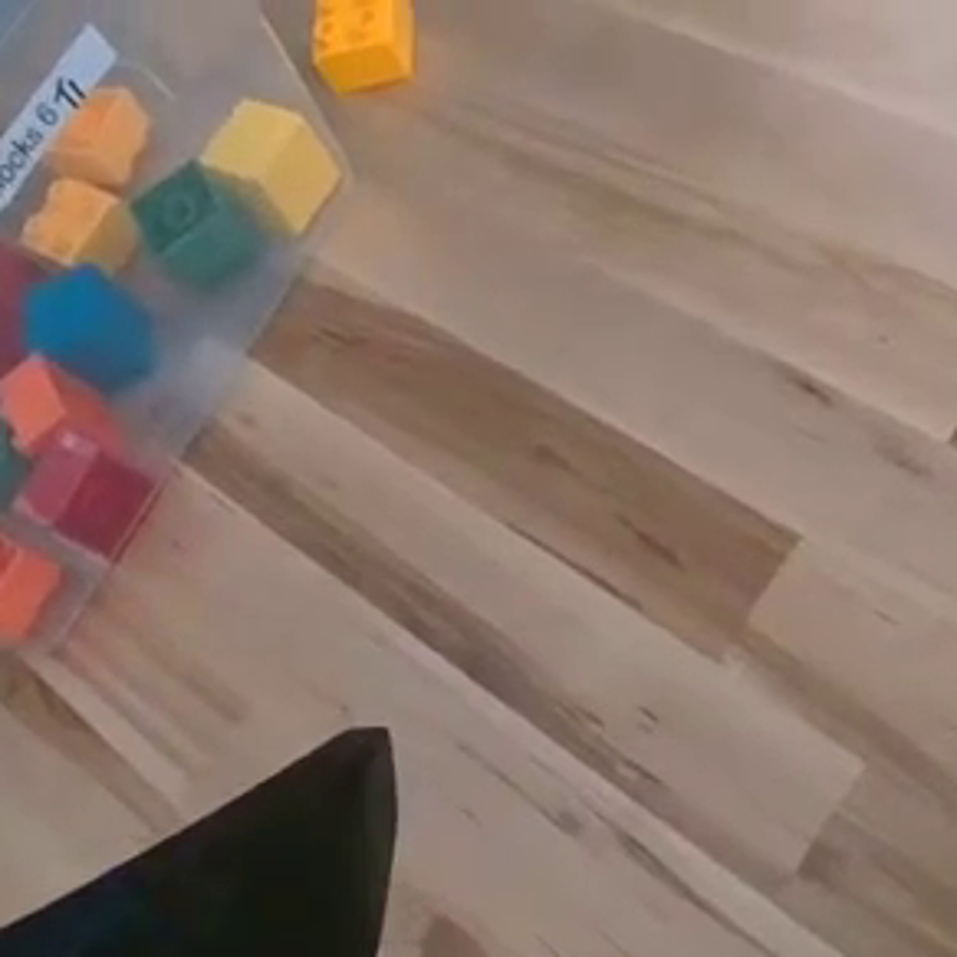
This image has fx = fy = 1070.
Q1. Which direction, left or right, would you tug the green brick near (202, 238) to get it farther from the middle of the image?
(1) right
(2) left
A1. 2

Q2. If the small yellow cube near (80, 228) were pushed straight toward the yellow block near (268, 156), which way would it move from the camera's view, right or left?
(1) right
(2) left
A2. 1

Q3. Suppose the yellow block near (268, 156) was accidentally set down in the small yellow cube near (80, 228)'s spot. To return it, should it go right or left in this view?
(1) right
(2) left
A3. 1

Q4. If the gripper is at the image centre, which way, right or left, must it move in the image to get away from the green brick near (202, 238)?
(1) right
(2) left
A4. 1

